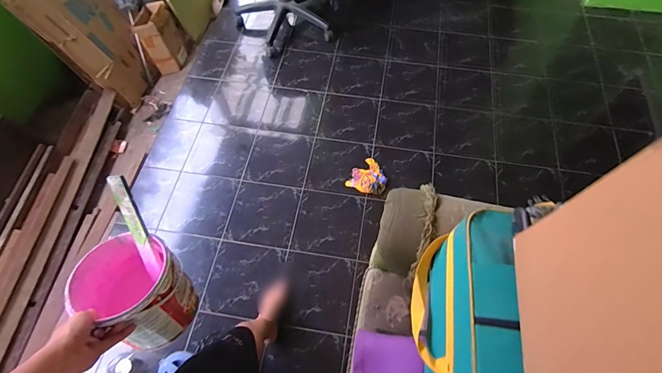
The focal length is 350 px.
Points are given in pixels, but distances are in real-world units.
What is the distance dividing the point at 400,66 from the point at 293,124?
0.747 meters

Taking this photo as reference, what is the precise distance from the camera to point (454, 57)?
2019 millimetres

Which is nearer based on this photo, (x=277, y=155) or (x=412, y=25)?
(x=277, y=155)

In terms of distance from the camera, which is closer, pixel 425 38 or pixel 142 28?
pixel 142 28

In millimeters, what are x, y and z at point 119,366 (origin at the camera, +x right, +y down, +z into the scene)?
(-669, 572, 1114)

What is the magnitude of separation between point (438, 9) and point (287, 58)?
0.980 m

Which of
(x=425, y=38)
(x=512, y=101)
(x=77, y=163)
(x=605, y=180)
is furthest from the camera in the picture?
(x=425, y=38)

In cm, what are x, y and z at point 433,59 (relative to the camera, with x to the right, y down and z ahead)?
(59.5, -73.4, 202.5)

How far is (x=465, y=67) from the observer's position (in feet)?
6.445

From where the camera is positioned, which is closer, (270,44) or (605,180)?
(605,180)

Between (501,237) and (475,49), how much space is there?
1.715 m

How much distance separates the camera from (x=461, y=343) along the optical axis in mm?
622

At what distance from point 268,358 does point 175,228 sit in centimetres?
69.9

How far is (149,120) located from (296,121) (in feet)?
2.742

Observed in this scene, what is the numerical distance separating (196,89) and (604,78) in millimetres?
2232

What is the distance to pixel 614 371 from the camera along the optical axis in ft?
1.405

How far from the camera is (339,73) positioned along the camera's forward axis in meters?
1.984

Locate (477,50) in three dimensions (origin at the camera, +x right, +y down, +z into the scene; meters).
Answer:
(0.855, -0.788, 2.024)

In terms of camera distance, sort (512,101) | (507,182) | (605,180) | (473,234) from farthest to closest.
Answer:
(512,101)
(507,182)
(473,234)
(605,180)

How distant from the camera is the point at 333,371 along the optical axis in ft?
4.203

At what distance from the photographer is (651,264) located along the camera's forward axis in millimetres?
398

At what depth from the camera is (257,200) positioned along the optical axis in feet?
5.303

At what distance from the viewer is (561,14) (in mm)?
2184
